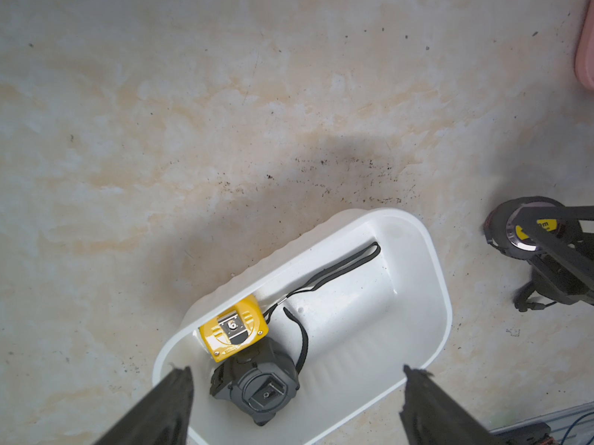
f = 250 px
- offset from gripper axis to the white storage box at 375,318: 0.099 m to the right, then 0.121 m down
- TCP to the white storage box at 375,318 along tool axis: 0.153 m
